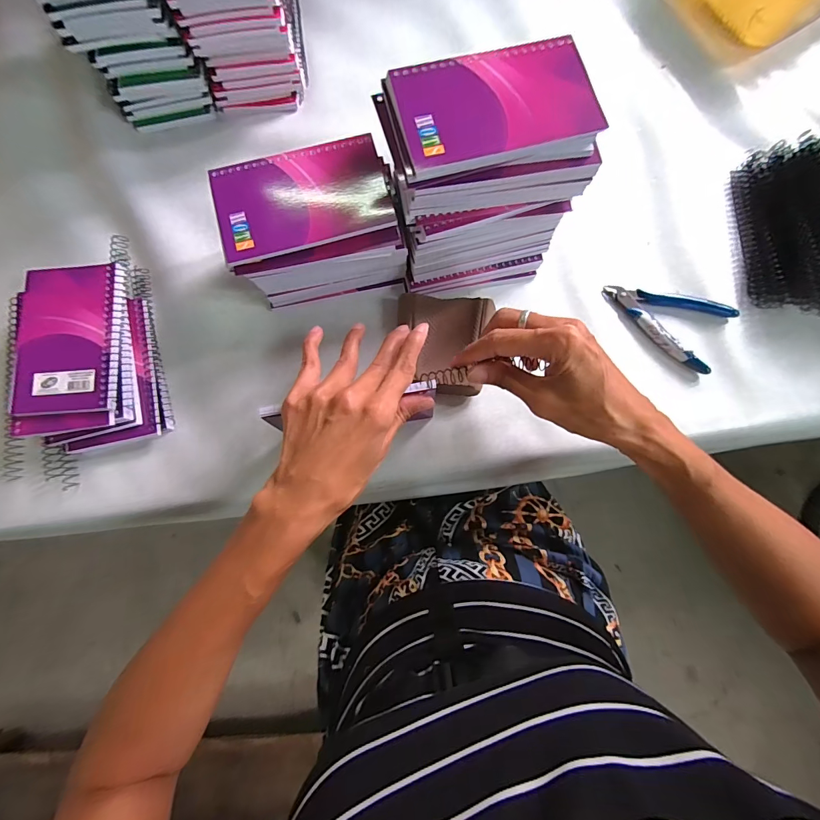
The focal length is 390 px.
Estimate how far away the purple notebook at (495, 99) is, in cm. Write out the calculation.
Edge pixels: (398, 127), (592, 86)
Actual size across the line of sight ≈ 13.2 cm
Apparent size = √((592 - 398)² + (127 - 86)²) = 198 px
Depth = focal length × actual size / apparent size = 390 × 13.2 / 198 = 26.0 cm
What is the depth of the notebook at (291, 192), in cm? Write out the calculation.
Edge pixels: (217, 221), (387, 179)
Actual size across the line of sight ≈ 13.4 cm
Apparent size = √((387 - 217)² + (221 - 179)²) = 175 px
Depth = focal length × actual size / apparent size = 390 × 13.4 / 175 = 29.9 cm
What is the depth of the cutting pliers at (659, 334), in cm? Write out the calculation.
Edge pixels: (602, 288), (739, 315)
Actual size across the line of sight ≈ 13.2 cm
Apparent size = √((739 - 602)² + (315 - 288)²) = 140 px
Depth = focal length × actual size / apparent size = 390 × 13.2 / 140 = 36.8 cm
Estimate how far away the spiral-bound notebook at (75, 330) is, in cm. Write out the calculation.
Edge pixels: (68, 267), (68, 413)
Actual size across the line of sight ≈ 12.6 cm
Apparent size = 413 - 267 = 146 px
Depth = focal length × actual size / apparent size = 390 × 12.6 / 146 = 33.7 cm
